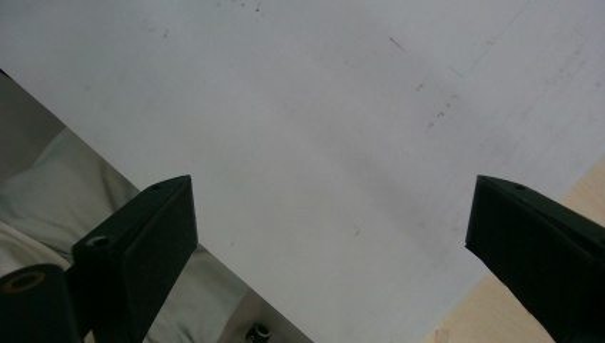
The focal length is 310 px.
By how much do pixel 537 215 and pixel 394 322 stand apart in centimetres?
22.6

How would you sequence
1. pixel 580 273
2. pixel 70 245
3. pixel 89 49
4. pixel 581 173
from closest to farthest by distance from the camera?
pixel 580 273
pixel 581 173
pixel 89 49
pixel 70 245

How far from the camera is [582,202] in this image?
0.248 metres

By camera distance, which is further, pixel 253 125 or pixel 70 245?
pixel 70 245

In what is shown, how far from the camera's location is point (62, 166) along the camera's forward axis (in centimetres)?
41.2

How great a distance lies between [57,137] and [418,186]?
0.481 meters

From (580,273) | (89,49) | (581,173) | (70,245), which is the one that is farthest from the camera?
(70,245)

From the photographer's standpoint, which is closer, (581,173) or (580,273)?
(580,273)

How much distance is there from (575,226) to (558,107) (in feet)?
0.758

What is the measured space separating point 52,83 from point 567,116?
0.435 metres

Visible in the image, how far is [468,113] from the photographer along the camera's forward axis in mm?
246

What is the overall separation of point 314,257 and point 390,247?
64 millimetres

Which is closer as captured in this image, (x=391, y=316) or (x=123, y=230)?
(x=123, y=230)

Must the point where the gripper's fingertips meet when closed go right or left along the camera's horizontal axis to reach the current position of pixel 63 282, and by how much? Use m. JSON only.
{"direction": "left", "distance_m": 0.053}

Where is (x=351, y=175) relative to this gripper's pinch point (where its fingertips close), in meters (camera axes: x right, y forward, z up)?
(0.032, 0.145, 0.003)

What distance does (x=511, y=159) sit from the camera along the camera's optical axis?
24.5 centimetres

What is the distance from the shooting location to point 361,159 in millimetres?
256

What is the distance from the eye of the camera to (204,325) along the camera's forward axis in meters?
0.419

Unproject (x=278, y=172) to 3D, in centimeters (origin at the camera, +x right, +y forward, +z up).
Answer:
(-1.9, 26.4, -0.1)

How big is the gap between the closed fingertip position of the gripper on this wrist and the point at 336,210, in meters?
0.152

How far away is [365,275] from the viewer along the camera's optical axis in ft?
0.861

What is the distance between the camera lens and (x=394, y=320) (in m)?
0.263

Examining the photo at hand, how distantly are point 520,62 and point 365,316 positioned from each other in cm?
24.0

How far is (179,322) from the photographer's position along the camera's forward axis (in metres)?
0.405

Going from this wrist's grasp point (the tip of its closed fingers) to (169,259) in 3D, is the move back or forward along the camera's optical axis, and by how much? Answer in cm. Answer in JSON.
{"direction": "back", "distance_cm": 3.2}

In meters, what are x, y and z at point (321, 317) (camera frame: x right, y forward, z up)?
(0.017, 0.269, -0.127)

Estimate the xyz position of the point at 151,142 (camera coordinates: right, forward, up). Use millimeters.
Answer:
(-132, 273, 25)
